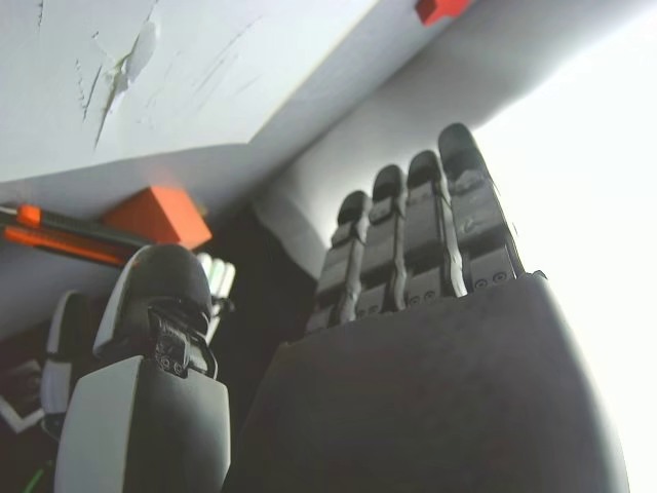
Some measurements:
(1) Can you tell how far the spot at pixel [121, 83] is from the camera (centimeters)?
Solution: 16.3 cm.
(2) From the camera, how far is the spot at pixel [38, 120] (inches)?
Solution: The spot at pixel [38, 120] sits about 6.1 in away.
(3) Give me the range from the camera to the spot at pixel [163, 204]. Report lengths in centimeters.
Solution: Roughly 31.9 cm.
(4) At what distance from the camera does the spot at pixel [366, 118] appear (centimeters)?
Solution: The spot at pixel [366, 118] sits about 41.4 cm away.
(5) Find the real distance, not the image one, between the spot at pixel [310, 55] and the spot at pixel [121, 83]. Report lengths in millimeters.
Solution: Straight line: 125 mm.
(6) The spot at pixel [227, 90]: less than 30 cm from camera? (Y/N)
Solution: Y.
